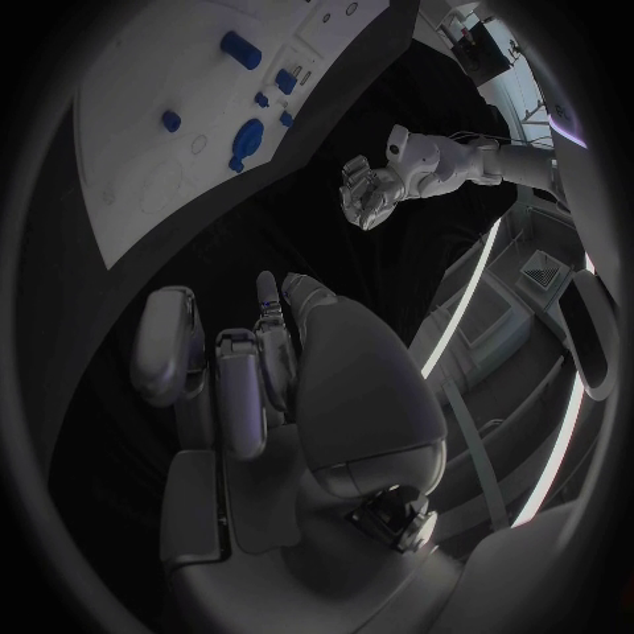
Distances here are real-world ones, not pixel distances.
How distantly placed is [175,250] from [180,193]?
130 mm

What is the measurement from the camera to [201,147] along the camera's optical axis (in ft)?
0.513

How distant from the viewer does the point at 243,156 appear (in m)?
0.234

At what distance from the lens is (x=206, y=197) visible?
0.260 metres

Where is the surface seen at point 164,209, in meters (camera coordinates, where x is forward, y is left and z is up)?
(0.170, 0.196, 0.115)

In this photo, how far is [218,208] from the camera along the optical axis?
0.333 meters

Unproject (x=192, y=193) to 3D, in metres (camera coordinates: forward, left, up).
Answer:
(0.207, 0.182, 0.150)

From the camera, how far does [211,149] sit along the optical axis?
17.7cm

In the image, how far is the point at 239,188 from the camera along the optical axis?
35.7 cm

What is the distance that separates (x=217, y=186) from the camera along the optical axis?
26.7 centimetres

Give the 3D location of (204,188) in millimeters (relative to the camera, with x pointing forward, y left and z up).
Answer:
(226, 174, 166)

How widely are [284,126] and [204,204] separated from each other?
0.209m

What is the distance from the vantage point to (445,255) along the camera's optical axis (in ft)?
3.184

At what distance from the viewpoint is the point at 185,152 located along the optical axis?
139 millimetres
